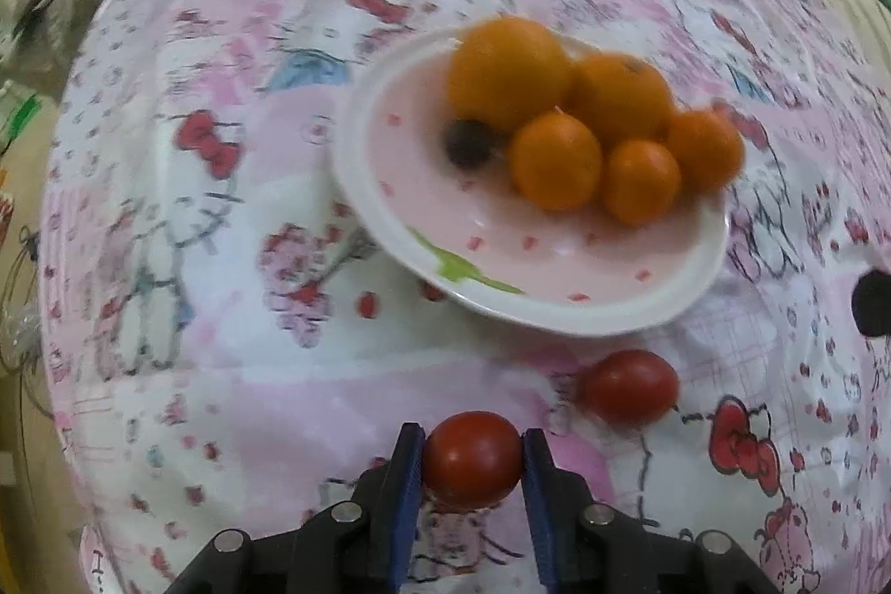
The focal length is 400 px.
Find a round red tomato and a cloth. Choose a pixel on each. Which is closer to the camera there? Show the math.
Round red tomato: at (473, 452), depth ≈ 10.5 cm
Cloth: at (237, 353), depth ≈ 13.1 cm
Depths: 10.5 < 13.1
Closer: round red tomato
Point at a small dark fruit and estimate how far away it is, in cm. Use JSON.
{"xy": [469, 141], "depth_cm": 16.7}
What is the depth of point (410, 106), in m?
0.176
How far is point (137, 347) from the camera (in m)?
0.122
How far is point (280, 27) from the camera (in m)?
0.184
